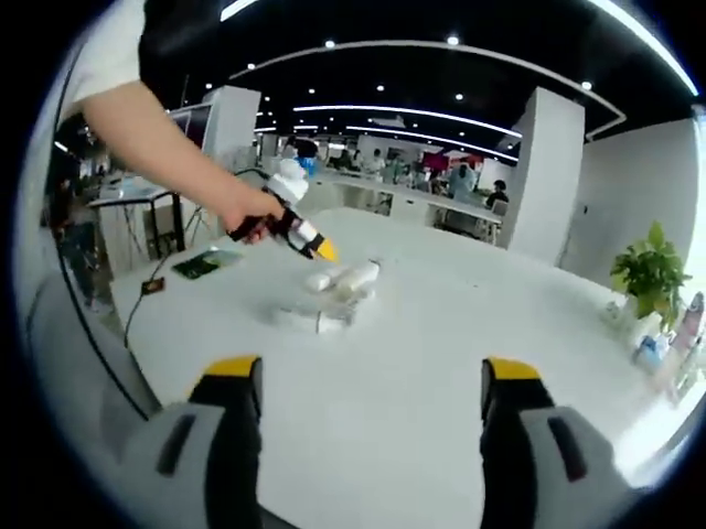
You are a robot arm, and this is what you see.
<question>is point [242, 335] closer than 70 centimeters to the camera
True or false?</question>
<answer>True</answer>
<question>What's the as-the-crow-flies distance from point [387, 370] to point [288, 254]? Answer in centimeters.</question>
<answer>Looks like 40.6 centimeters.</answer>
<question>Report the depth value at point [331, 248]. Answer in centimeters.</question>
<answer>Close to 41.9 centimeters.</answer>
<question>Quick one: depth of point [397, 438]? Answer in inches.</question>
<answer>Roughly 7.4 inches from the viewpoint.</answer>
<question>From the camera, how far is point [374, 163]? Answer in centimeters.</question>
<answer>Point [374, 163] sits about 503.8 centimeters away.</answer>
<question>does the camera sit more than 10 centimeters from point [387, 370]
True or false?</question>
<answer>True</answer>
